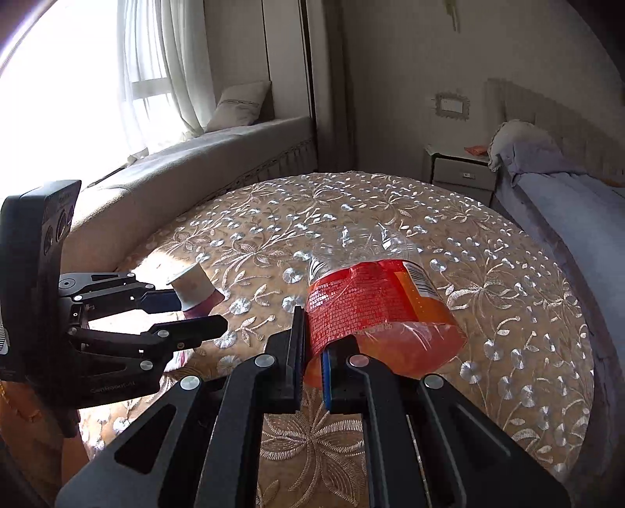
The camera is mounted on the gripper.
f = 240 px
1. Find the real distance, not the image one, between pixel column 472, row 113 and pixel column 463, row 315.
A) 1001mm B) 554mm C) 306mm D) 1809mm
D)
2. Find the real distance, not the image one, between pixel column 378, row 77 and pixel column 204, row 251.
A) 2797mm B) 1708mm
B)
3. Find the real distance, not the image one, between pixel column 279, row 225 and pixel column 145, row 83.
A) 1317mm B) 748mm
A)
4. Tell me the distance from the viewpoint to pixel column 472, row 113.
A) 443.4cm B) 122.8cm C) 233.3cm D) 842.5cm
B)
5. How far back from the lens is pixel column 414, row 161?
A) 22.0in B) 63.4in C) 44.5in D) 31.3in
B)
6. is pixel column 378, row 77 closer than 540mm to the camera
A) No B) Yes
A)
